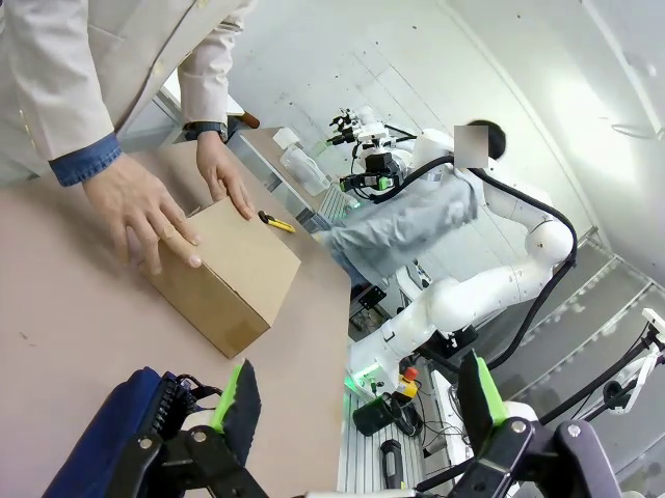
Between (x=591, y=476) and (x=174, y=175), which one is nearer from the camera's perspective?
(x=591, y=476)

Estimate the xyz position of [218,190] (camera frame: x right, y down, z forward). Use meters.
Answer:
(-0.199, -0.112, 0.624)

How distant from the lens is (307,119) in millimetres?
3147

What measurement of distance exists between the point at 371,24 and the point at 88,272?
3.203m

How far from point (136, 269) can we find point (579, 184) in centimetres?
375.5

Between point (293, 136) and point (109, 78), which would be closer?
point (109, 78)

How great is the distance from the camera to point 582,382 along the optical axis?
2.416m

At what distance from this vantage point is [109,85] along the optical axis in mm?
431

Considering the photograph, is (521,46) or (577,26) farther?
(521,46)

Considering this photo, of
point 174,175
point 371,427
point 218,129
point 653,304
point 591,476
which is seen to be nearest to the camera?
point 591,476

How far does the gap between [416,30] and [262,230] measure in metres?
3.014

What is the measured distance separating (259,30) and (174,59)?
2699 mm

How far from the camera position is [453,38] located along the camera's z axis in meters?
2.823

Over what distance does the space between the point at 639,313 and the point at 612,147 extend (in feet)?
4.528

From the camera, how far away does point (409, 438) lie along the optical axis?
1040mm

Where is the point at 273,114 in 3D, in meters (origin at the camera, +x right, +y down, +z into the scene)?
(-0.526, -1.234, 3.127)

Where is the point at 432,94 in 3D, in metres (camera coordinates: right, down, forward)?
(0.871, -1.406, 3.026)

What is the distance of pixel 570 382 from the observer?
2504mm

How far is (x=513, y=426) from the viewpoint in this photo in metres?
0.091

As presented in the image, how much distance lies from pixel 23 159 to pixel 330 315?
69.8 centimetres

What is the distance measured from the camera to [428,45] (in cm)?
286.0

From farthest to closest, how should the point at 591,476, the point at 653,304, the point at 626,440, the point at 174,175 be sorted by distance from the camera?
the point at 653,304 > the point at 626,440 > the point at 174,175 > the point at 591,476

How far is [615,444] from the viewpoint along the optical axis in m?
1.822
